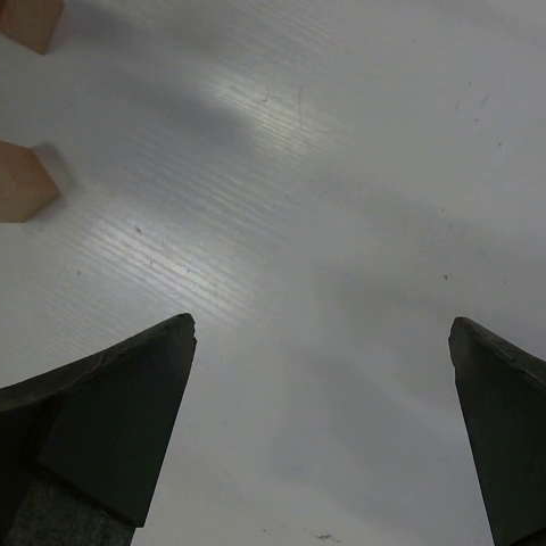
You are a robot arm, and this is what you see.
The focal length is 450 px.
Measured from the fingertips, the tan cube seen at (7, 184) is one hundred seventy-four millimetres away.
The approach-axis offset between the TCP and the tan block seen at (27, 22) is one hundred forty-nine millimetres.
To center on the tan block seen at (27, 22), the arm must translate left.
